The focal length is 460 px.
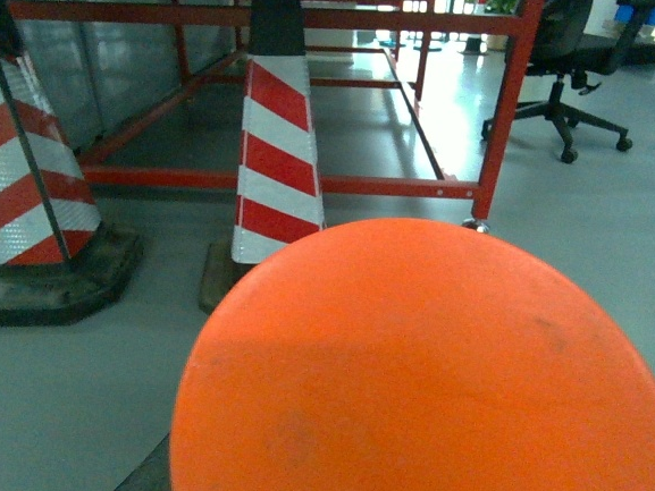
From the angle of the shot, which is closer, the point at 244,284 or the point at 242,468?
the point at 242,468

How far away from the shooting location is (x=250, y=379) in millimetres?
76

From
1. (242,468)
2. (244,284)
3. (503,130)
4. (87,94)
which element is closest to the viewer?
(242,468)

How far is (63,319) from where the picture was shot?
93.8 centimetres

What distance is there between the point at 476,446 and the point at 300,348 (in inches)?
1.21

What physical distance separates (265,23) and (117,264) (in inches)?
24.38

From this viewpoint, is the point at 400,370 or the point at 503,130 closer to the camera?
the point at 400,370

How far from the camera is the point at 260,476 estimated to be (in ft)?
0.216

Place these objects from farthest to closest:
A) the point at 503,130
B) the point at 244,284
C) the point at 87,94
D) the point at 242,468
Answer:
1. the point at 87,94
2. the point at 503,130
3. the point at 244,284
4. the point at 242,468

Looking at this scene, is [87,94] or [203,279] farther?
[87,94]

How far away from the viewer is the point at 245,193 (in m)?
0.932

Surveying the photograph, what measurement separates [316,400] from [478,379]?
1.00 inches

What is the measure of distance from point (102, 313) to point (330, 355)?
104.3 centimetres

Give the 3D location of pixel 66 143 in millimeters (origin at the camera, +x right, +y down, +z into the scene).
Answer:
(-572, -224, 1000)

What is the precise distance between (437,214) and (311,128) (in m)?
0.663

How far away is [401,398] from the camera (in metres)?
0.070

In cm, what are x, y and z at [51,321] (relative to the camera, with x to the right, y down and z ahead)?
(-57.0, 15.8, 93.9)

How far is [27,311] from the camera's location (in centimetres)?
91.3

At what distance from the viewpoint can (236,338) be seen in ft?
0.268

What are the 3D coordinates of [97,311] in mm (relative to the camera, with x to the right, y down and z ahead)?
(-500, 143, 987)

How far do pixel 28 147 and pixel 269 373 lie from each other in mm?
991

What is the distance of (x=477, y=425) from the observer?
0.219 ft

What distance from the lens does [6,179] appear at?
88.2 cm
